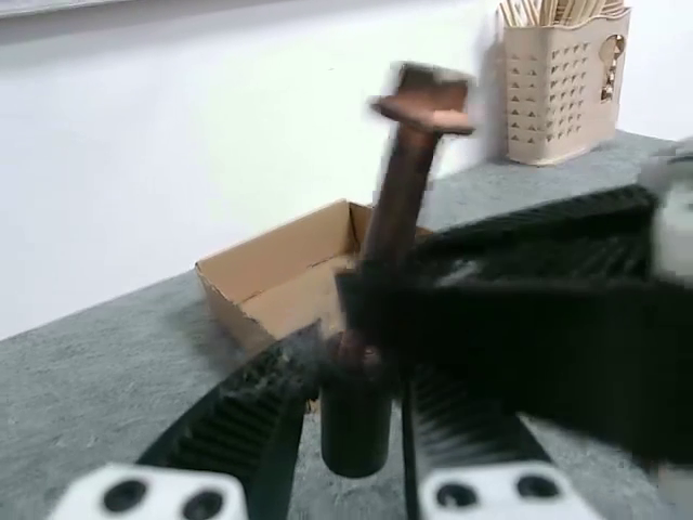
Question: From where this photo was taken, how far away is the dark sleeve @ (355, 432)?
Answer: The dark sleeve @ (355, 432) sits about 124 millimetres away.

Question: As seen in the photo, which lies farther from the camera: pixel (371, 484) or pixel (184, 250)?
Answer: The more distant is pixel (184, 250).

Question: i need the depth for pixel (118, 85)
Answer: The depth is 406 millimetres.

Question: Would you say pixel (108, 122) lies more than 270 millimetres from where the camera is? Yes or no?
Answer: yes

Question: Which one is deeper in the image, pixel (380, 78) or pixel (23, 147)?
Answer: It would be pixel (380, 78).

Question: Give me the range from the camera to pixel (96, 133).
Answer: 410 millimetres.

